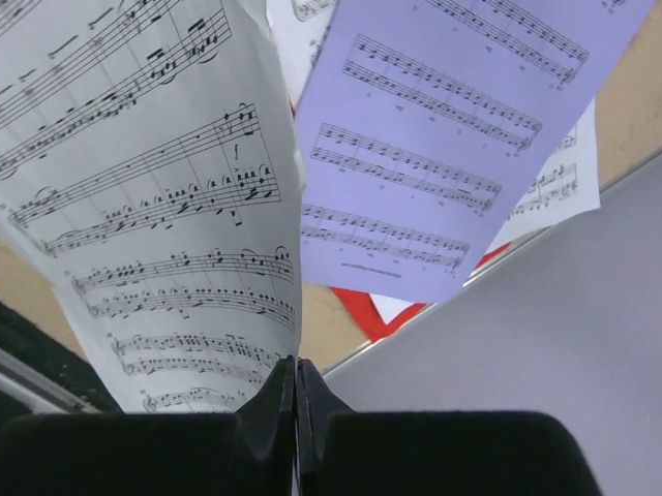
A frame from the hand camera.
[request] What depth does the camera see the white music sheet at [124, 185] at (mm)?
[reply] About 213 mm.
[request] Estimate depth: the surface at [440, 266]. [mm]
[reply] Roughly 379 mm from the viewpoint.
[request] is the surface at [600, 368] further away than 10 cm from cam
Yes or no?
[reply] yes
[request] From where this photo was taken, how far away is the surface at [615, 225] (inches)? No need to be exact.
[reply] Depth: 18 in.
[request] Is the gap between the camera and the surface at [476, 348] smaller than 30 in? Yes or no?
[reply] yes
